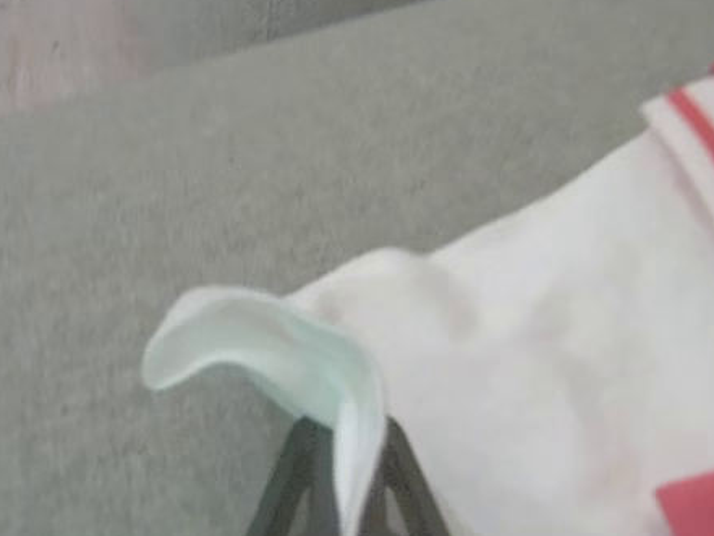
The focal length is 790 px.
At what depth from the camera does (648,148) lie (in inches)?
5.58

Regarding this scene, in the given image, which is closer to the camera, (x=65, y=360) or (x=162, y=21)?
(x=65, y=360)

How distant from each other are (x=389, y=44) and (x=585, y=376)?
0.385 ft

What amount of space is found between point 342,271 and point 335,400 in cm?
3.3

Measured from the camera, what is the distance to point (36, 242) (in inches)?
6.16

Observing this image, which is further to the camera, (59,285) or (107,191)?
(107,191)

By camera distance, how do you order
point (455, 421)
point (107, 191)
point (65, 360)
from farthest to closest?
1. point (107, 191)
2. point (65, 360)
3. point (455, 421)

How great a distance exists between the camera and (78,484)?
0.365 ft

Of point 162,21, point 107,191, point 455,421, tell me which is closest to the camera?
point 455,421

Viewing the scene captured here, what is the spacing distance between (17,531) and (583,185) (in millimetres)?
105

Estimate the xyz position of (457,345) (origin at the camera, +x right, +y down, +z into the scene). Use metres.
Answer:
(0.014, 0.011, 0.114)

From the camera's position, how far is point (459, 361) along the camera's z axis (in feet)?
0.37

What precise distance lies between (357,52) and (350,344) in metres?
0.12

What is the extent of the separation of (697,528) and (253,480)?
57 millimetres

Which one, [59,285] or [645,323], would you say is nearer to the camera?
[645,323]

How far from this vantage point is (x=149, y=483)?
0.360ft

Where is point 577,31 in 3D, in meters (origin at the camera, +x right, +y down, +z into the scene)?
(0.052, -0.055, 0.197)

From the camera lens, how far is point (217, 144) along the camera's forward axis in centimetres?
17.5

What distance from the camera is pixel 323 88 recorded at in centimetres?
18.7

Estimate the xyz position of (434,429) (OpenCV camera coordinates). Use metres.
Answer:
(0.010, 0.022, 0.105)

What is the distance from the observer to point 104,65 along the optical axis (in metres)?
0.92

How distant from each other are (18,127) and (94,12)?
2.940ft

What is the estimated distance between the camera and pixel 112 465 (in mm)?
113
